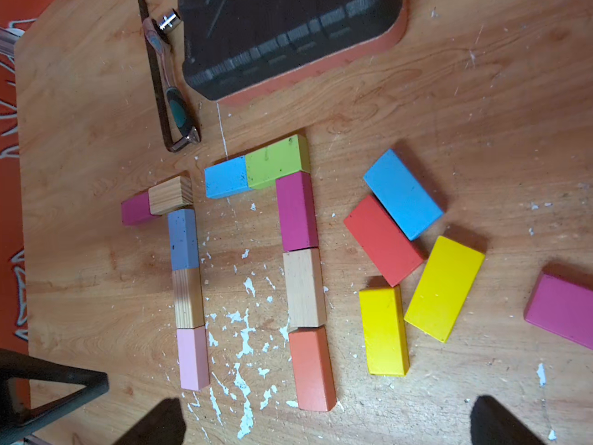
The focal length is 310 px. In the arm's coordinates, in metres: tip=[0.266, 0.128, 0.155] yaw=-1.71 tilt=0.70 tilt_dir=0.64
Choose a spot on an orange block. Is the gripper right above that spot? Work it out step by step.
Orange block: at (311, 368)
Going straight down, the gripper lands at: (427, 323)
Error right in the image ~ -0.094 m
Error up in the image ~ -0.048 m
Image right, in the arm's axes = (cos(yaw), sin(yaw)) = (cos(-1.71), sin(-1.71)) = (-0.139, -0.990)
Image up, in the arm's axes = (-sin(yaw), cos(yaw)) = (0.990, -0.139)
Move = error right * image right + error up * image up = -0.094 * (-0.139, -0.990) + (-0.048) * (0.990, -0.139) = (-0.034, 0.100) m
Target = tip + move = (0.266, 0.128) + (-0.034, 0.100) = (0.232, 0.228) m
Distance to move = sqrt((-0.034)**2 + 0.100**2) = 0.106 m
Lined up (within 0.02 m)? 0.106 >= 0.02, so no
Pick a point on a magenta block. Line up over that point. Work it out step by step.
Magenta block: at (296, 211)
Going straight down, the gripper lands at: (427, 323)
Error right in the image ~ -0.108 m
Error up in the image ~ 0.075 m
Image right, in the arm's axes = (cos(yaw), sin(yaw)) = (cos(-1.71), sin(-1.71)) = (-0.139, -0.990)
Image up, in the arm's axes = (-sin(yaw), cos(yaw)) = (0.990, -0.139)
Move = error right * image right + error up * image up = -0.108 * (-0.139, -0.990) + 0.075 * (0.990, -0.139) = (0.089, 0.096) m
Target = tip + move = (0.266, 0.128) + (0.089, 0.096) = (0.355, 0.224) m
Distance to move = sqrt(0.089**2 + 0.096**2) = 0.131 m
Lined up to begin with (within 0.02 m)? 0.131 >= 0.02, so no
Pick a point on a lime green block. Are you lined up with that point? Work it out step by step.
Lime green block: at (279, 159)
Going straight down, the gripper lands at: (427, 323)
Error right in the image ~ -0.127 m
Error up in the image ~ 0.118 m
Image right, in the arm's axes = (cos(yaw), sin(yaw)) = (cos(-1.71), sin(-1.71)) = (-0.139, -0.990)
Image up, in the arm's axes = (-sin(yaw), cos(yaw)) = (0.990, -0.139)
Move = error right * image right + error up * image up = -0.127 * (-0.139, -0.990) + 0.118 * (0.990, -0.139) = (0.134, 0.109) m
Target = tip + move = (0.266, 0.128) + (0.134, 0.109) = (0.400, 0.237) m
Distance to move = sqrt(0.134**2 + 0.109**2) = 0.173 m
Lined up (within 0.02 m)? 0.173 >= 0.02, so no
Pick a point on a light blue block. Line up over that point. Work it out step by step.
Light blue block: at (226, 177)
Going straight down, the gripper lands at: (427, 323)
Error right in the image ~ -0.192 m
Error up in the image ~ 0.109 m
Image right, in the arm's axes = (cos(yaw), sin(yaw)) = (cos(-1.71), sin(-1.71)) = (-0.139, -0.990)
Image up, in the arm's axes = (-sin(yaw), cos(yaw)) = (0.990, -0.139)
Move = error right * image right + error up * image up = -0.192 * (-0.139, -0.990) + 0.109 * (0.990, -0.139) = (0.135, 0.175) m
Target = tip + move = (0.266, 0.128) + (0.135, 0.175) = (0.401, 0.303) m
Distance to move = sqrt(0.135**2 + 0.175**2) = 0.221 m
Lined up to begin with (within 0.02 m)? 0.221 >= 0.02, so no
